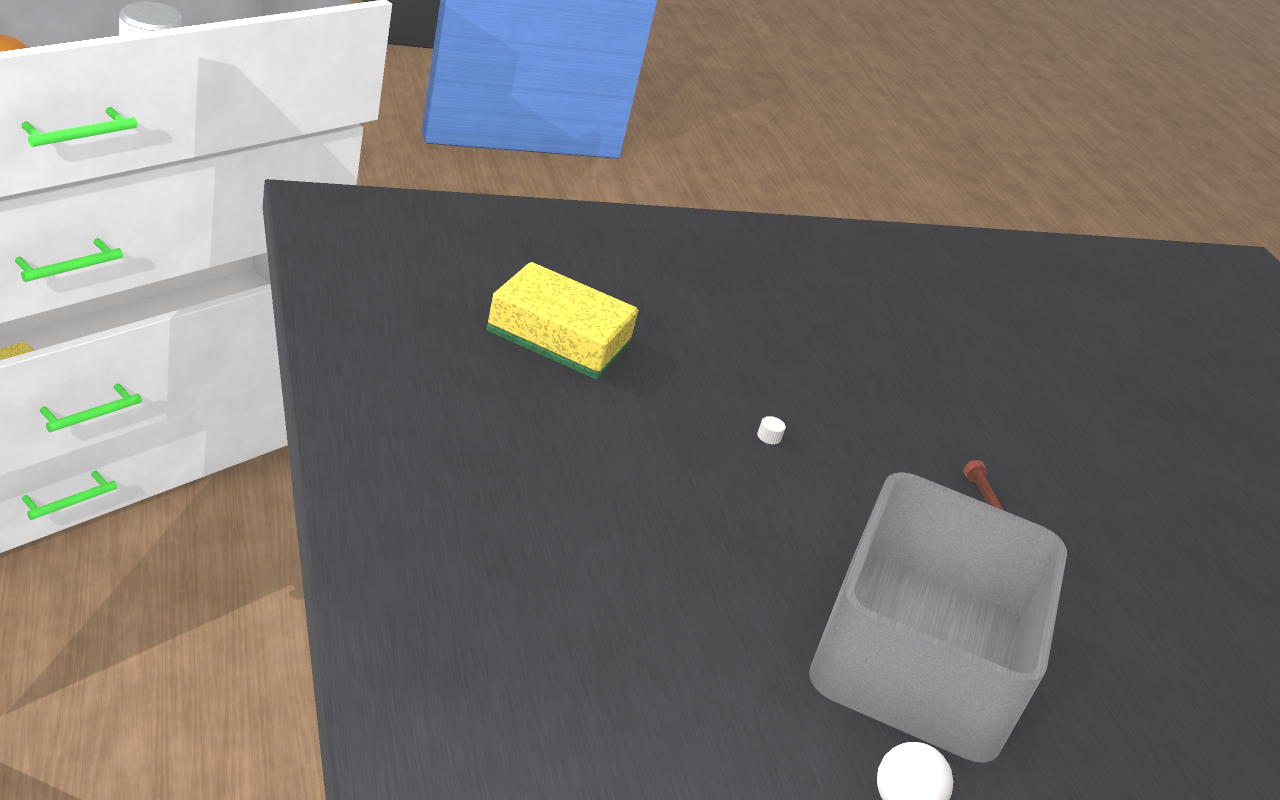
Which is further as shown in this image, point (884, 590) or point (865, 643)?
point (884, 590)

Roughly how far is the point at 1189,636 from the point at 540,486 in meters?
0.438

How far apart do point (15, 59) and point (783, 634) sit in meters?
0.923

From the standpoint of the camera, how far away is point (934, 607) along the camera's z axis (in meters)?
0.894

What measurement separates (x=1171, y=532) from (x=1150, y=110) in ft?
10.214

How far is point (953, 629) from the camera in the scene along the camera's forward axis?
88.2cm

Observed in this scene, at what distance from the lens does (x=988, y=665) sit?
764 millimetres

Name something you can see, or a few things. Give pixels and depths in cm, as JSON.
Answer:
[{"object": "sponge", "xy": [562, 320], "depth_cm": 100.5}, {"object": "ball", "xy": [914, 774], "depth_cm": 73.5}]

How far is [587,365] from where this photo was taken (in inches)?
39.78

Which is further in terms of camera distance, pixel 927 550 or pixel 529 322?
pixel 529 322

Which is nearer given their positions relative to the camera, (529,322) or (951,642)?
(951,642)

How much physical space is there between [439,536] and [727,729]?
208 mm

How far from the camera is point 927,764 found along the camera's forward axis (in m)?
0.737

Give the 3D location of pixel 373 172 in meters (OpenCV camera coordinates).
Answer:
(-0.494, -0.422, 2.627)

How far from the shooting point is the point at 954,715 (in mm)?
788

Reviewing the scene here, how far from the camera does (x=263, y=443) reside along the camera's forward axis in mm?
1901

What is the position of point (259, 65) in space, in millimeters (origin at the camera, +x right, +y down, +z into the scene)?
(-405, -356, 1508)

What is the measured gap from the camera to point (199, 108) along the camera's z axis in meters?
1.484
